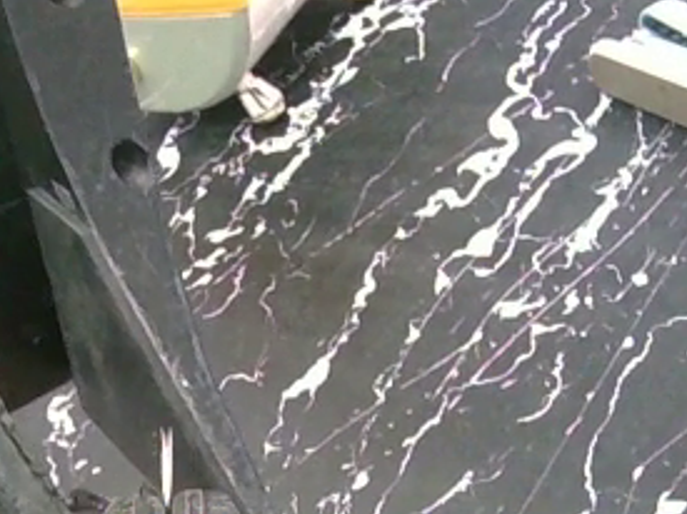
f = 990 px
Query: Which would the camera see as farther away: the spot at (118, 53) or the spot at (413, 348)?
Result: spot at (413, 348)
Query: How far is it from the spot at (480, 510) over to the spot at (178, 298), in metres? Roughly is fine. Leave out the unit.
Result: 0.26
Query: Which is the closer of the two, the spot at (480, 510) or the spot at (88, 348)?
Result: spot at (88, 348)
Query: How far is the spot at (468, 228) from where the picture was taken, in metres? Roughly is fine. Leave out the unit.
Result: 0.52
Query: Is the spot at (178, 298) in excess of 0.1 m from the lens?
Result: Yes
Query: Please tell me the depth of the spot at (343, 135) as seen from the camera. Report lengths in metres. Roughly is fine. Leave out the unit.
Result: 0.61
